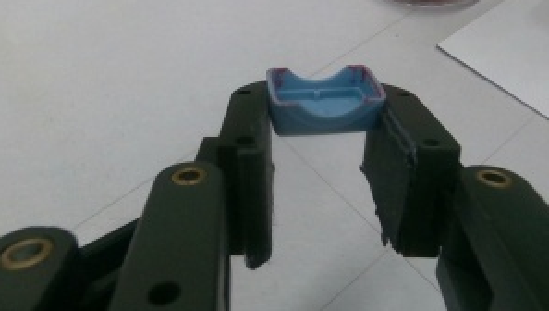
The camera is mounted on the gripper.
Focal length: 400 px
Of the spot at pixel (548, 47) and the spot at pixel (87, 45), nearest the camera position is the spot at pixel (548, 47).
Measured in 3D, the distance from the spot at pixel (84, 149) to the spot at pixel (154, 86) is 48 millimeters.
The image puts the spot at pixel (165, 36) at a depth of 238 millimeters.
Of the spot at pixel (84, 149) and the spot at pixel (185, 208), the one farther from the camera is the spot at pixel (84, 149).
